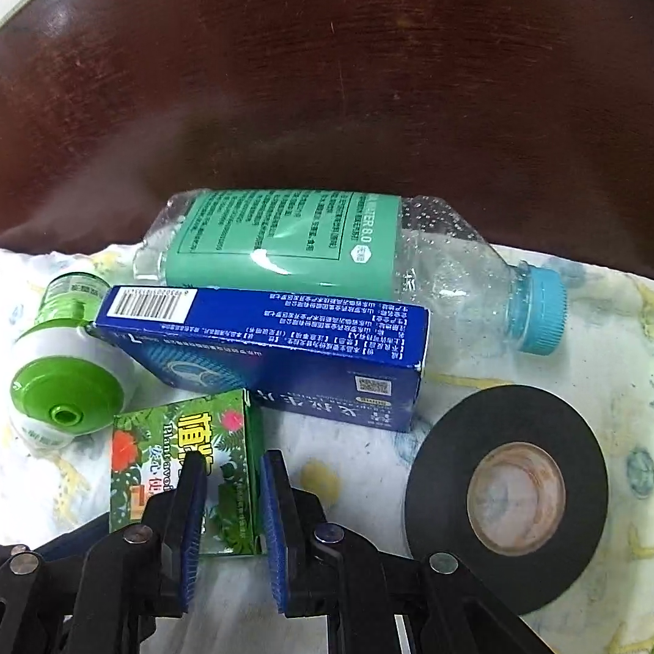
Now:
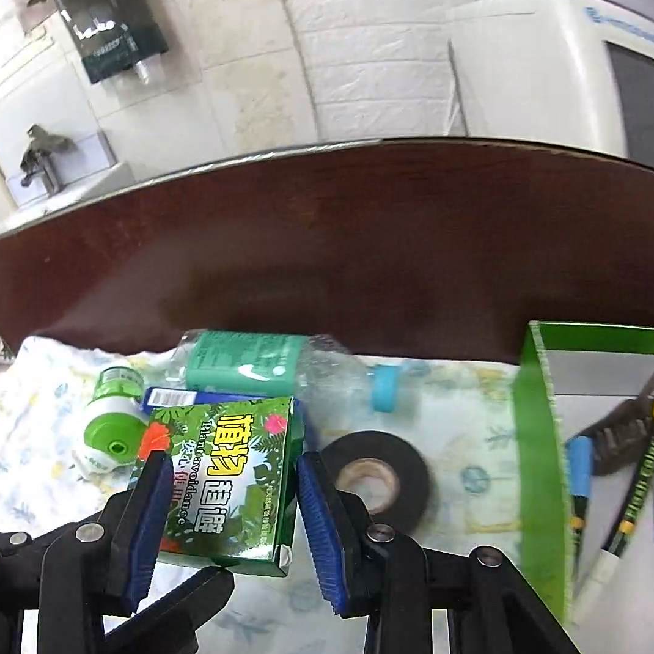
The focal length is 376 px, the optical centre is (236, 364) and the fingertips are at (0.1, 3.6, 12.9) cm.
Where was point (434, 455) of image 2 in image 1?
[595, 427]
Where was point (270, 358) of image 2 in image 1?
[339, 230]
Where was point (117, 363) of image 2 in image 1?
[74, 267]
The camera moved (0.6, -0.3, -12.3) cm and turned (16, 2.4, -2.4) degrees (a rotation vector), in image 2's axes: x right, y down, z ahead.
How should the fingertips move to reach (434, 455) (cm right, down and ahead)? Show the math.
Match in image 1: (595, 427)
Lens distortion: too large to triangulate
Depth ≈ 20.9 cm
Right of the camera ≈ 12.5 cm
Down from the camera ≈ 5.7 cm
Offset = (right, down, depth) − fingertips = (12.5, 5.7, 20.9) − (0.1, 3.6, 12.9) = (12.4, 2.1, 8.0) cm
Would the fingertips close on that exact spot? no
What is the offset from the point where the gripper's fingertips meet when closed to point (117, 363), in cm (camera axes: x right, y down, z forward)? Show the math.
Match in image 1: (74, 267)
Lens distortion: too large to triangulate
Depth ≈ 33.4 cm
Right of the camera ≈ -10.9 cm
Down from the camera ≈ -0.1 cm
Offset = (right, down, depth) − fingertips = (-10.9, -0.1, 33.4) − (0.1, 3.6, 12.9) = (-11.0, -3.7, 20.5) cm
Would the fingertips close on that exact spot? no
